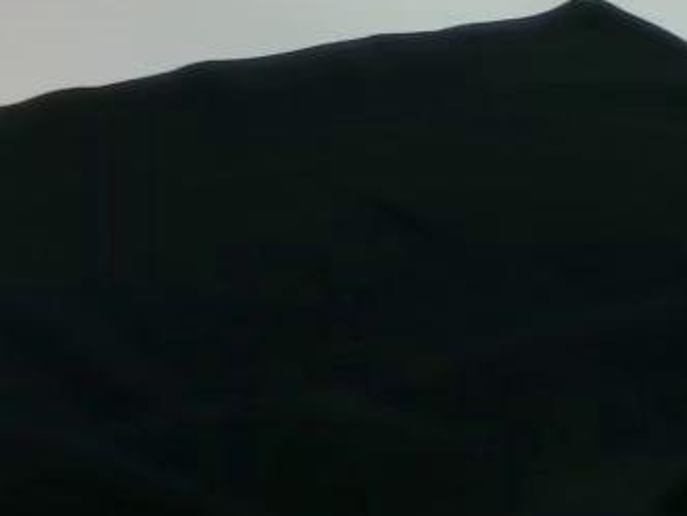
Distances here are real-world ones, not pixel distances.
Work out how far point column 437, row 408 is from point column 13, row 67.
Approx. 30.3 cm
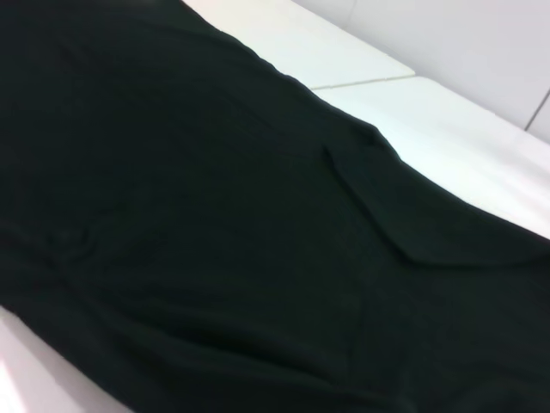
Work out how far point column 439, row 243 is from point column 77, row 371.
Approx. 31.6 cm
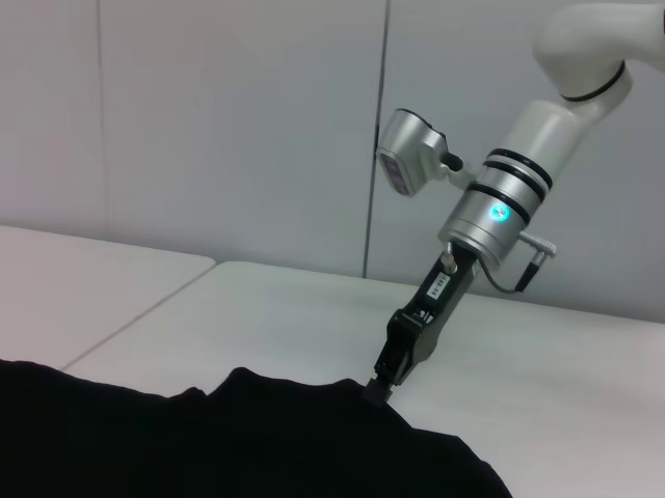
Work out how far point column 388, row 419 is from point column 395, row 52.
Approx. 45.1 cm
